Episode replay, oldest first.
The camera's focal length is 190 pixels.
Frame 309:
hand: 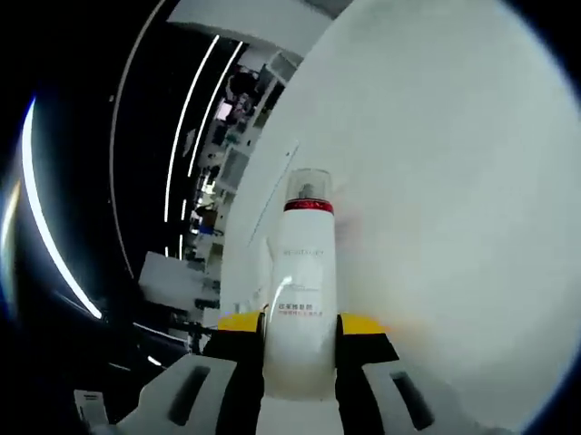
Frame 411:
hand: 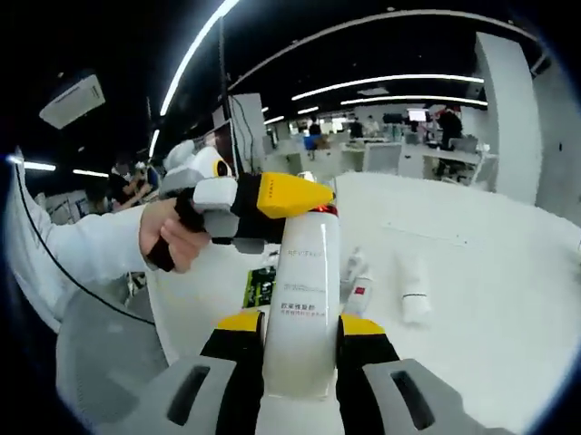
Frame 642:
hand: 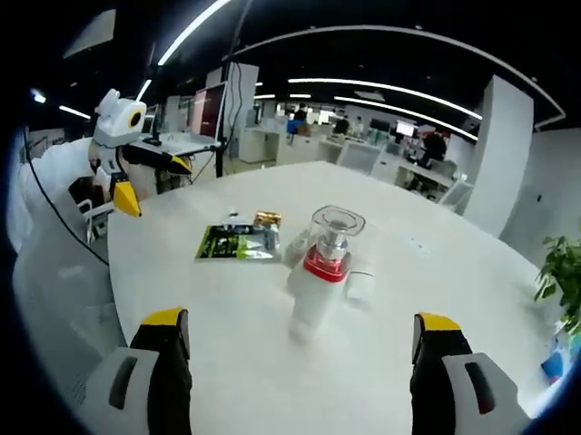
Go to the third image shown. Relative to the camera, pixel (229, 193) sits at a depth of 56.6 centimeters.
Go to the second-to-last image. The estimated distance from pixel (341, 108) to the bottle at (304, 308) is 585.5 centimeters.
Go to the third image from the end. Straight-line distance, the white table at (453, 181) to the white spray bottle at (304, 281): 10.5 centimeters.
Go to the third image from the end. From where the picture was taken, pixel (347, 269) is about 15.1 centimeters away.
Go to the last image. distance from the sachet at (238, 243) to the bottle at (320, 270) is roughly 24.8 centimeters
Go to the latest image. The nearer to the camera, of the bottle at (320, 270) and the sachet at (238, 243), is the bottle.
